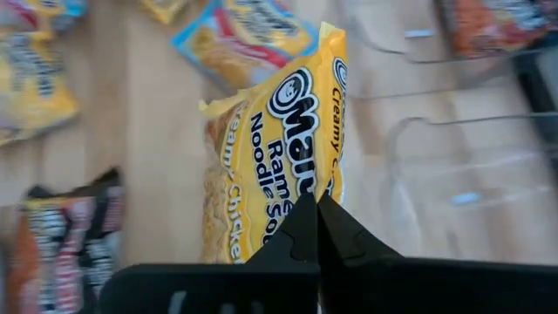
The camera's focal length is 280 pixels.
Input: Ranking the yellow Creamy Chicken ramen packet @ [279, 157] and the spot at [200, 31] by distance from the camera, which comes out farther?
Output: the spot at [200, 31]
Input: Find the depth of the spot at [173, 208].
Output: 30.1 centimetres
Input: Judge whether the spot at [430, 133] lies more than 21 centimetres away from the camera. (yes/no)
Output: yes
